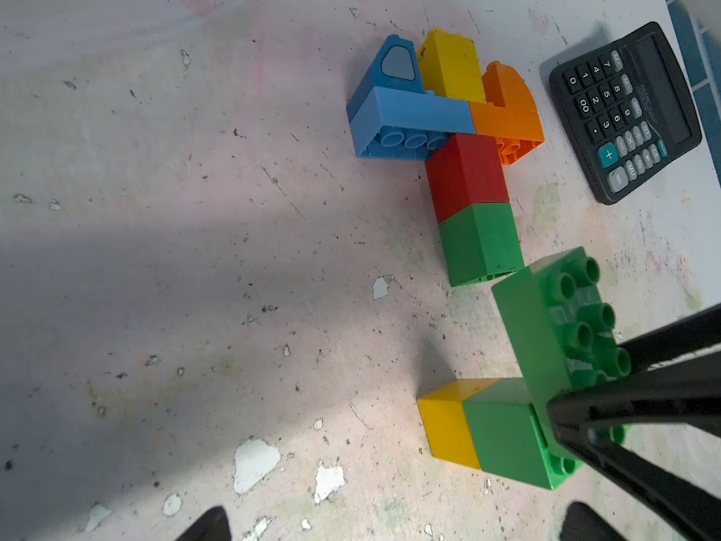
Prompt: Which side of the calculator do I put my fingers on to slide it closer to the gripper, left or right, in the camera view?
Response: Right.

Prompt: Which should a helper touch first if told to work through the objects from right to left in this photo, the yellow brick located at (450, 70) or the calculator?
Response: The calculator.

Prompt: Does reaching the long green brick located at (480, 234) with the camera take a longer move than reaching the calculator?
Response: No.

Prompt: Where, right or left, would the long green brick located at (480, 234) be in a top-bottom flipped copy of the picture?
Response: Right.

Prompt: If a perception system reported the long green brick located at (480, 234)'s side relative to the gripper in the camera view without error, which side would it report, right or left?
Response: Right.

